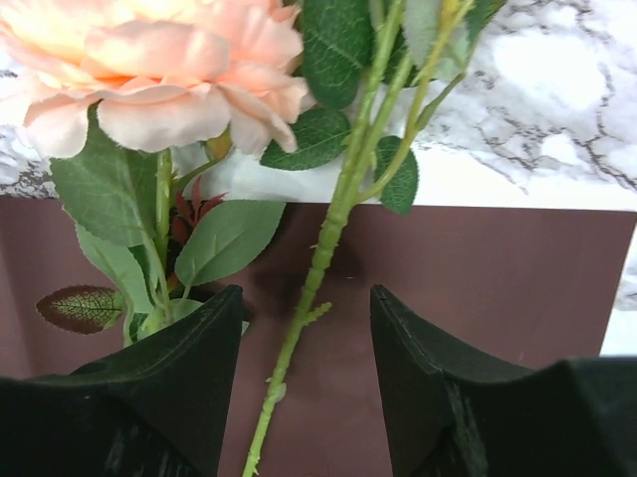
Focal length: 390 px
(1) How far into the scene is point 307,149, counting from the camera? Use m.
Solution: 0.133 m.
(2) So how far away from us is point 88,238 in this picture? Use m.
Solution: 0.131 m.
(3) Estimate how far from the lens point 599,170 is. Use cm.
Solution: 14.7 cm.
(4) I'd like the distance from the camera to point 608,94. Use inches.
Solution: 5.5 in.
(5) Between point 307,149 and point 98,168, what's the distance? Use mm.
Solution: 63 mm.
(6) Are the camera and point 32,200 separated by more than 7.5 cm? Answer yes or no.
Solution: Yes.
